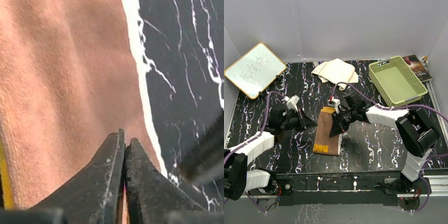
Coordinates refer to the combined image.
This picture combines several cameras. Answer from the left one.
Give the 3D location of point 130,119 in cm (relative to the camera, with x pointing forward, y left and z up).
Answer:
(27.5, -1.4, -0.5)

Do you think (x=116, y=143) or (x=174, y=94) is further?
(x=174, y=94)

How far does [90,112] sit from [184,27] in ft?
0.504

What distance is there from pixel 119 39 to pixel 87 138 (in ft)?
0.235

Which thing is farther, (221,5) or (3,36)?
(221,5)

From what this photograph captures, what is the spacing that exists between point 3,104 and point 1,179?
0.147 ft

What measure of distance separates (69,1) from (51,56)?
0.036 m

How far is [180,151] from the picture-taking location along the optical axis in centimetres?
35.5

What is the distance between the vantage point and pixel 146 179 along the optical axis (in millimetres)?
99

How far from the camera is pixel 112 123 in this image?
262 mm

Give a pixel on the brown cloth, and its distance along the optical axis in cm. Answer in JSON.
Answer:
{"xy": [53, 30], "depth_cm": 22.2}

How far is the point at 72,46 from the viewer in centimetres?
23.3

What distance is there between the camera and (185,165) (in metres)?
0.221

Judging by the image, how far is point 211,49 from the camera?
390mm

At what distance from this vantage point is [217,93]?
0.401 meters

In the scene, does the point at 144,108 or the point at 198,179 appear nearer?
the point at 198,179

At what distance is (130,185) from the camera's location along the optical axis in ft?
0.308

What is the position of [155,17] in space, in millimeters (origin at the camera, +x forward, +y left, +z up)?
(320, -37, 80)
